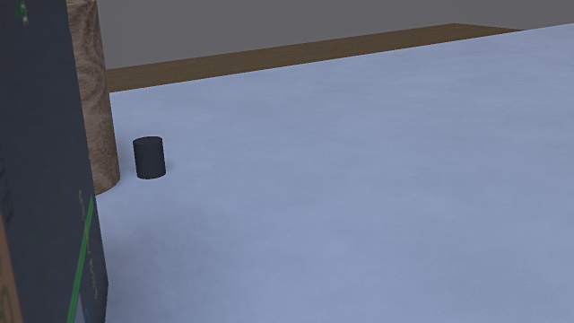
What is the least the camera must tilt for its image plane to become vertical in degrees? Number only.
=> 18
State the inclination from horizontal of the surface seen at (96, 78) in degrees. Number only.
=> 90
